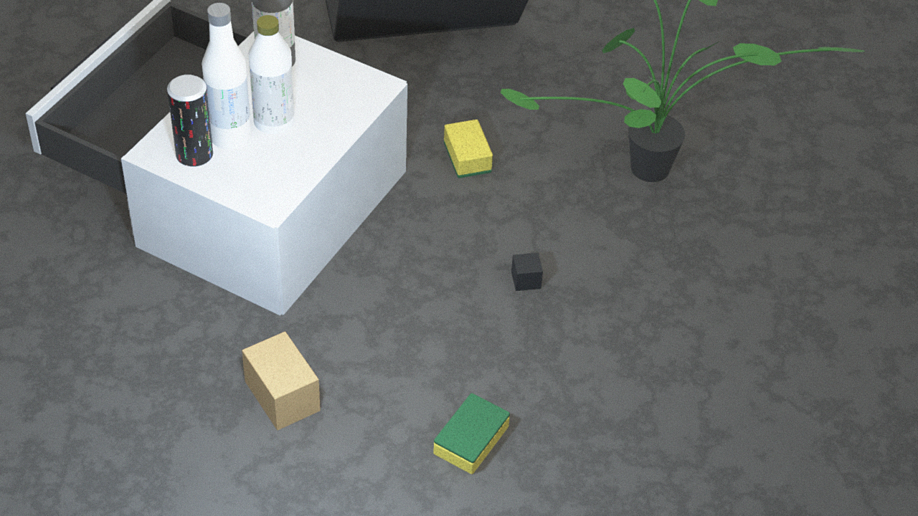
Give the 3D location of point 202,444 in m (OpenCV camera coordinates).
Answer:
(-0.348, 0.254, 2.176)

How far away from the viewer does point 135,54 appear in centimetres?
250.8

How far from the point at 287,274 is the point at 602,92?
697mm

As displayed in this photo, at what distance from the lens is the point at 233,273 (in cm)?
232.4

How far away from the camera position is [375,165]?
2.422 metres

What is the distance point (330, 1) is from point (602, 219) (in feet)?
2.199

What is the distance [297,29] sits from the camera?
9.078 feet

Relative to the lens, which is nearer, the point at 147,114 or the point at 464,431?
the point at 464,431

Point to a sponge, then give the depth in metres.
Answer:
(471, 433), 2.166 metres

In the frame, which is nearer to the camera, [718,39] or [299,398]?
[299,398]

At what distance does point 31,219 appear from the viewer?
2443 mm

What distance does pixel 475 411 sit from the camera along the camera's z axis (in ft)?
7.190

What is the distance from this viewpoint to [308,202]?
2.254m

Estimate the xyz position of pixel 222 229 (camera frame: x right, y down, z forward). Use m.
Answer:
(-0.334, -0.040, 2.263)

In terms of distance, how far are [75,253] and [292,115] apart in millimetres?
396

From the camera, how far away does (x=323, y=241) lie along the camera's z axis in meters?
2.359

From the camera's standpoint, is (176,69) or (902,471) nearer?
(902,471)

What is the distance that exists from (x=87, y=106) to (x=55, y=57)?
0.291 m
